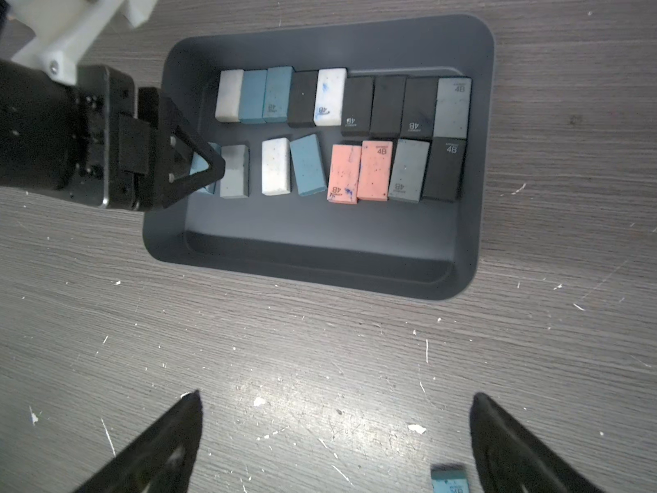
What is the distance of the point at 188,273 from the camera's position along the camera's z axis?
0.287 meters

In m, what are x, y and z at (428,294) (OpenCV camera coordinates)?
(0.073, 0.033, 0.197)

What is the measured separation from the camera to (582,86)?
0.196m

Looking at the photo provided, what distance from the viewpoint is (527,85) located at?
8.13 inches

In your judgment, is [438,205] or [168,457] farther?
[438,205]

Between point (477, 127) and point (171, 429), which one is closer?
point (171, 429)

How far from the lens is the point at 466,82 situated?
8.23 inches

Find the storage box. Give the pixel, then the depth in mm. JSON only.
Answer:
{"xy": [322, 260], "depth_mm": 244}

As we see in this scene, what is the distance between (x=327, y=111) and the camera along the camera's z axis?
0.239 meters

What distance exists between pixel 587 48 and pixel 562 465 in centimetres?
27.0

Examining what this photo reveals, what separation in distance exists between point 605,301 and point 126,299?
429 millimetres

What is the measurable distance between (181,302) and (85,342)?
0.441 ft

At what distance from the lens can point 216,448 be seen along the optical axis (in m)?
0.263

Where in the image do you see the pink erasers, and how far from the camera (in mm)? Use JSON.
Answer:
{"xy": [374, 171], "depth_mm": 224}

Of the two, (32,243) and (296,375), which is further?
(32,243)

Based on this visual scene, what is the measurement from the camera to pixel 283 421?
0.806 ft

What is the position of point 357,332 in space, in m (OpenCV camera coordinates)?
(0.025, 0.068, 0.232)

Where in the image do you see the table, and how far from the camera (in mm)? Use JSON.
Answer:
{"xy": [344, 362], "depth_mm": 233}

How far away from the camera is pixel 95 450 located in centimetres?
30.5

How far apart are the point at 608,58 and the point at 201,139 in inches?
12.01
